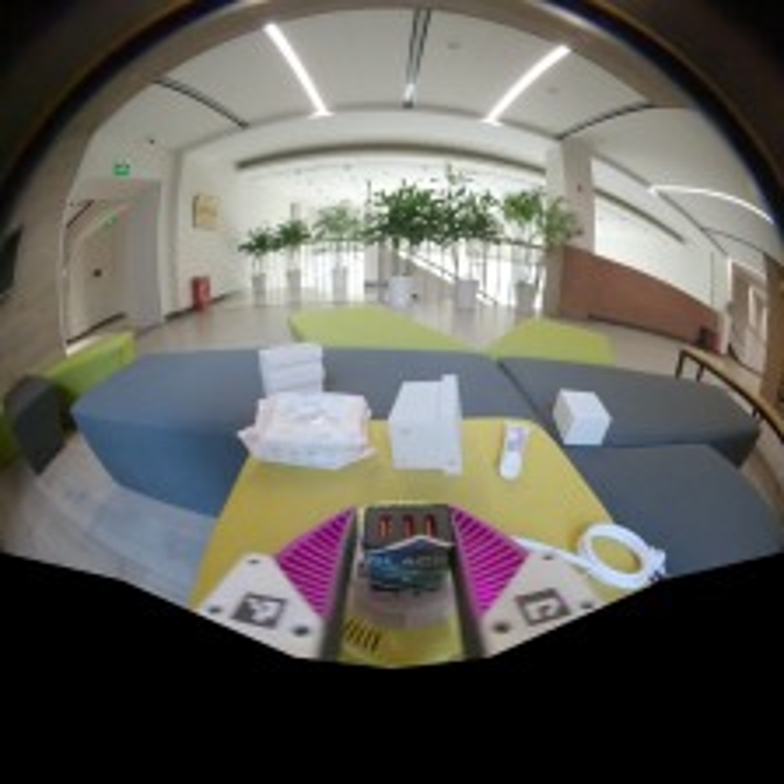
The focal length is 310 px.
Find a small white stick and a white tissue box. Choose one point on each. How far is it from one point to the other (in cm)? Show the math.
Small white stick: pixel (512, 453), depth: about 32.3 cm
White tissue box: pixel (425, 425), depth: about 30.8 cm
Offset in the image plane: about 10.9 cm
Depth offset = 32.3 - 30.8 = 1.5 cm
Total distance = sqrt(offset in the image plane^2 + depth offset^2) = sqrt(10.9^2 + 1.5^2) = 11.0 cm
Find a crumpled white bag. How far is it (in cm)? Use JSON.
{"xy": [306, 428], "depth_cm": 33.7}
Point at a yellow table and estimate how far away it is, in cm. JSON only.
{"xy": [526, 498], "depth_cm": 28.8}
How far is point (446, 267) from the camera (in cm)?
452.9
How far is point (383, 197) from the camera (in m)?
3.203
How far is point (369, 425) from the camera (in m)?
0.411
